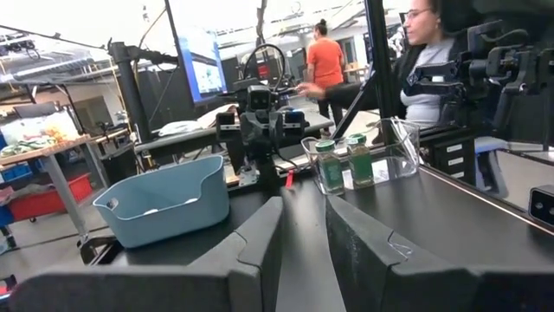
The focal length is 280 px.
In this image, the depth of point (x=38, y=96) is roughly 16 ft.
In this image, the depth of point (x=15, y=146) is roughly 8 ft.
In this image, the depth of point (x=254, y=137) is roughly 2 ft.
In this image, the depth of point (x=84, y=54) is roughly 16 ft.
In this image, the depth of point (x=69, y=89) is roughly 16 ft.
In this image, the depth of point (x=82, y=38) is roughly 12 ft.
